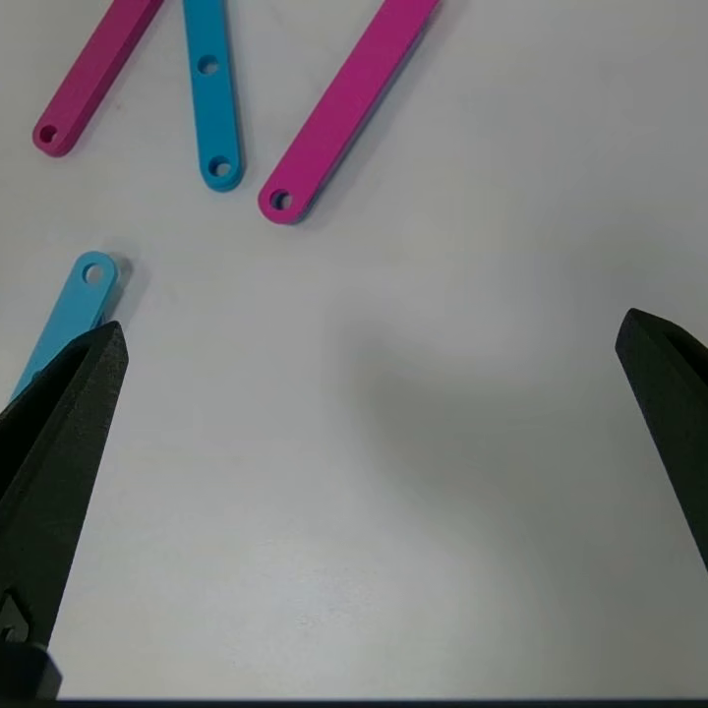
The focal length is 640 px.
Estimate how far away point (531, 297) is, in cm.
25.1
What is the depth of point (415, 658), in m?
0.235
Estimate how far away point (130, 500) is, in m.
0.265
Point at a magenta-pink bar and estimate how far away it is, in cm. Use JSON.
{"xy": [382, 50], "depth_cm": 26.6}
